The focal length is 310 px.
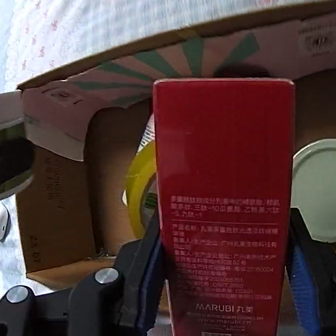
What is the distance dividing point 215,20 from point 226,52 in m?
0.03

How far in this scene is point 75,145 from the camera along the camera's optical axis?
30.5 centimetres

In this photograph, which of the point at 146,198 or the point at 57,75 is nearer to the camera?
the point at 146,198

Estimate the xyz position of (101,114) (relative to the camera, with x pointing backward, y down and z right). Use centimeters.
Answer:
(-31.7, -5.5, -7.1)

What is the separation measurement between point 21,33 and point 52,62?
0.12 meters

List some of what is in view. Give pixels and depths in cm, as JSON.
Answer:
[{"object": "tall red carton", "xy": [226, 193], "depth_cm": 8.6}, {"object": "box", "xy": [205, 29], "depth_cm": 16.5}, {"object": "yellow tape roll", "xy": [141, 193], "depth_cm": 19.5}]

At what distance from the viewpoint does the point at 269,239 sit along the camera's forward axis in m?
0.09

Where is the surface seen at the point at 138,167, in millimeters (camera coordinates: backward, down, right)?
(-212, -1, -20)

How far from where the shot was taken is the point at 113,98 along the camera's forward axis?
277mm

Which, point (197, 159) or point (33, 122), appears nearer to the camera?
point (197, 159)

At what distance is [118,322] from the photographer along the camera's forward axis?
6.8 centimetres

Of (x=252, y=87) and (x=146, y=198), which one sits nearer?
(x=252, y=87)

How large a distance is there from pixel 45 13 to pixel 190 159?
1.389 ft

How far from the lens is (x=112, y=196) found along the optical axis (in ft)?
1.01

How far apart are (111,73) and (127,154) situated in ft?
0.31

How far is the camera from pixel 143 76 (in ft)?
0.76

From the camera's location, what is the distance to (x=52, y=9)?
382mm

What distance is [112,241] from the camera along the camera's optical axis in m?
0.31
